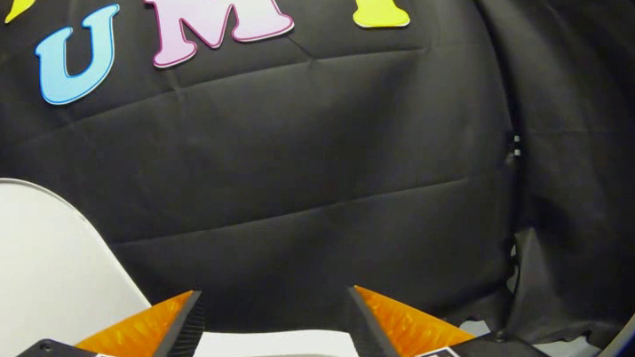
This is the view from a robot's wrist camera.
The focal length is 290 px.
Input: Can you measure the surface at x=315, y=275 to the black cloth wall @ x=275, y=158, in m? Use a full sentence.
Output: The distance from the surface at x=315, y=275 to the black cloth wall @ x=275, y=158 is 0.359 meters.
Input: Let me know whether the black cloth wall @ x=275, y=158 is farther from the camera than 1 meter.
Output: no
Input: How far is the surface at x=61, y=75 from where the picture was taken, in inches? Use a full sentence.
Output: The surface at x=61, y=75 lies at roughly 20.6 inches from the camera.
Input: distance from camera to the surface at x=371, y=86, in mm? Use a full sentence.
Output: The surface at x=371, y=86 lies at roughly 625 millimeters from the camera.
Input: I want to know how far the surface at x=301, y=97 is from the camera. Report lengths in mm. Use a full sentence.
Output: The z-distance from the camera to the surface at x=301, y=97 is 613 millimeters.
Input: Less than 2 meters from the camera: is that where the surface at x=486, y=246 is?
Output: yes
